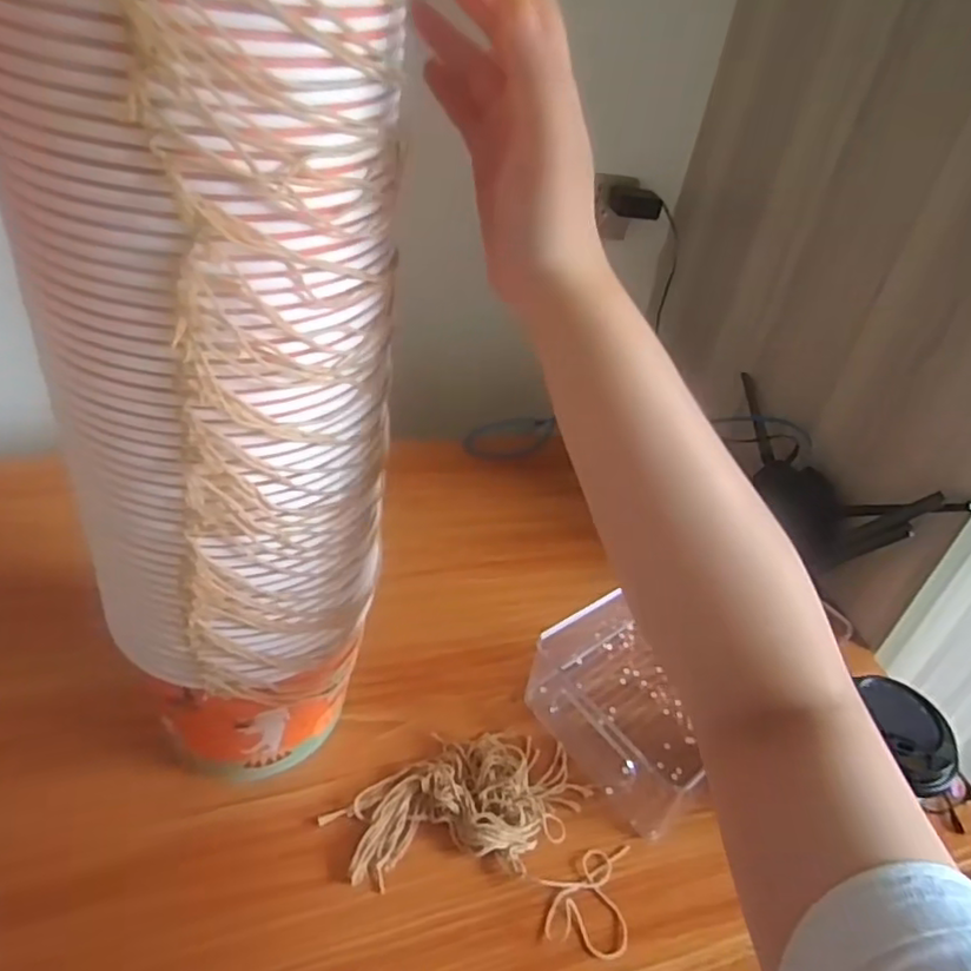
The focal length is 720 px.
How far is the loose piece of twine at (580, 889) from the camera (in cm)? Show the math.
Endpoints: (596, 848), (596, 960)
Physical span ≈ 7.6 cm
Span in the image = 960 − 848 = 112 px
Depth = focal length × physical span ÷ span in the image = 720 × 7.6 ÷ 112 = 48.9 cm
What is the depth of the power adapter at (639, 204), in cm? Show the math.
Endpoints: (607, 202), (663, 202)
Physical span ≈ 7.6 cm
Span in the image = 663 − 607 = 56 px
Depth = focal length × physical span ÷ span in the image = 720 × 7.6 ÷ 56 = 97.7 cm
